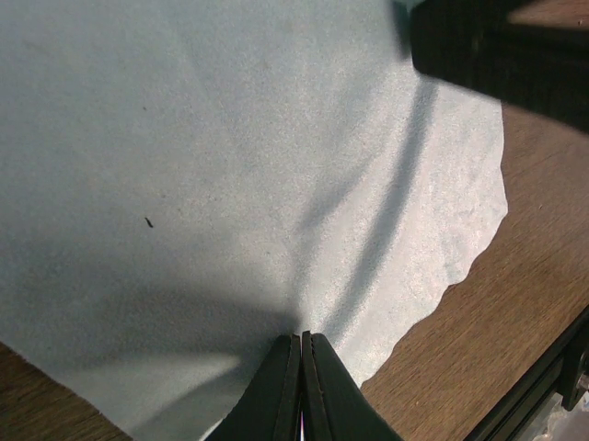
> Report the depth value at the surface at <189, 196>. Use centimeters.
About 6.9 cm
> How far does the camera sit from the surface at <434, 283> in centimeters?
About 13.1 cm
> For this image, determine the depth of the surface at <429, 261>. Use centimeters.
About 12.4 cm
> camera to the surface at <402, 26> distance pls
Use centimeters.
About 8.8 cm
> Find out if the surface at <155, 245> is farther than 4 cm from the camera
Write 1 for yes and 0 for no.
1
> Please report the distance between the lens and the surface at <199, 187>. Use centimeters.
About 6.9 cm
